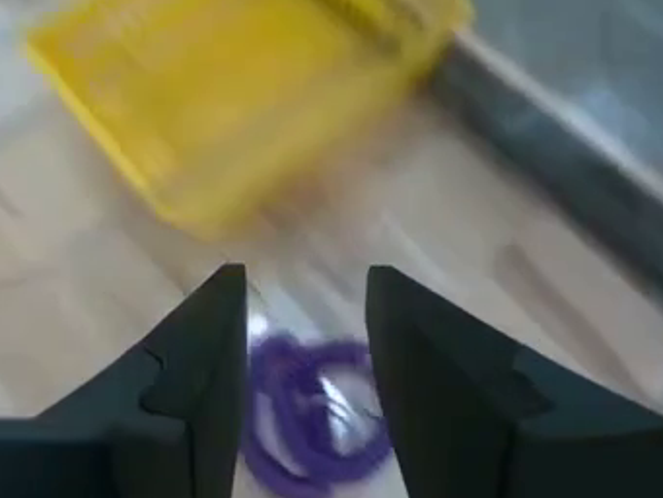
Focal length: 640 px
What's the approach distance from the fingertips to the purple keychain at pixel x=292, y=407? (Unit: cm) 9.1
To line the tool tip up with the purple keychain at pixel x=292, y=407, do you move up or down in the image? down
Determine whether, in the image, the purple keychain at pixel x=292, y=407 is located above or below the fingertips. below
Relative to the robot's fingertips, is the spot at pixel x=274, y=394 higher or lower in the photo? lower
